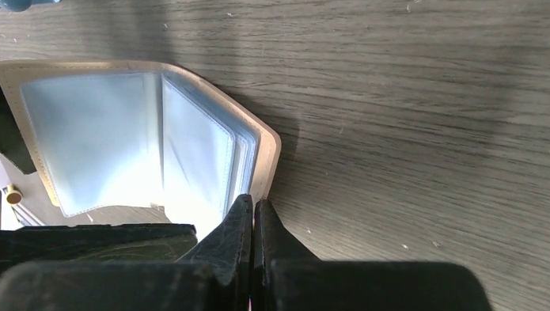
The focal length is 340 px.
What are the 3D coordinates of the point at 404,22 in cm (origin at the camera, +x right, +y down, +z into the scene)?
(3.8, -3.9, 10.3)

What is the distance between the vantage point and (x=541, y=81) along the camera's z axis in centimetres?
8.9

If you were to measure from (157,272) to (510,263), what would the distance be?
0.120 metres

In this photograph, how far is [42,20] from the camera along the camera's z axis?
25.0 cm

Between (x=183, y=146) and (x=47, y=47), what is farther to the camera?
(x=47, y=47)

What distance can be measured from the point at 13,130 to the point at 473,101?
207 millimetres

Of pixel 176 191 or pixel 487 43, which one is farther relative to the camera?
pixel 176 191

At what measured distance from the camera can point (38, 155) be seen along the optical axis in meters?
0.173

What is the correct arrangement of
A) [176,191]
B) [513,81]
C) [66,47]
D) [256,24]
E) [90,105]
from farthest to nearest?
1. [66,47]
2. [176,191]
3. [90,105]
4. [256,24]
5. [513,81]

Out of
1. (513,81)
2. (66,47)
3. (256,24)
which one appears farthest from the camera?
(66,47)

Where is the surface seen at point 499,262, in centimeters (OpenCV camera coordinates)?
(7.4, 3.5, 11.4)

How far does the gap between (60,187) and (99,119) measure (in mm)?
50

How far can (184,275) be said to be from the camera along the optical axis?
0.108 ft

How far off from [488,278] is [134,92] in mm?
171

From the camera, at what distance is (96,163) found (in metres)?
0.188

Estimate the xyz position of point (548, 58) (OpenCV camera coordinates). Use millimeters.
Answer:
(67, -24, 87)

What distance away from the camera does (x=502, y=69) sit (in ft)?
0.306

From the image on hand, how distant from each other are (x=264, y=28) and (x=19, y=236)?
11.2 centimetres

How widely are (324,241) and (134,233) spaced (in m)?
0.084

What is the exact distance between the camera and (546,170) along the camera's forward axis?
3.78 inches

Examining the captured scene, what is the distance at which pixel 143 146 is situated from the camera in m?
0.192

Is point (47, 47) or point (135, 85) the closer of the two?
point (135, 85)

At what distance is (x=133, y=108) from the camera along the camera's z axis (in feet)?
0.581
